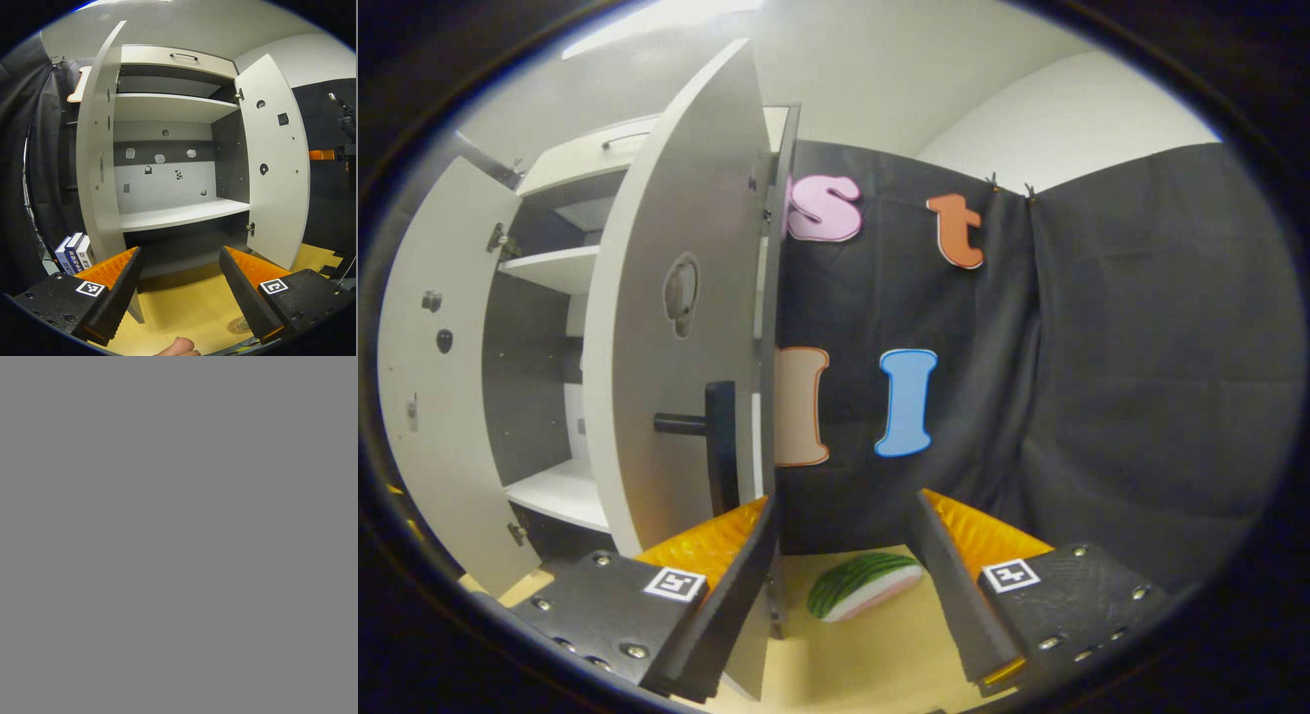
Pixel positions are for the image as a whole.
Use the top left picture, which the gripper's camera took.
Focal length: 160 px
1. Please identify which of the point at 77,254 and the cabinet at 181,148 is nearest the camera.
point at 77,254
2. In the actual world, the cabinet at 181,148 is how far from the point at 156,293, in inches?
28.1
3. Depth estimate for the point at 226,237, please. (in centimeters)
66.2
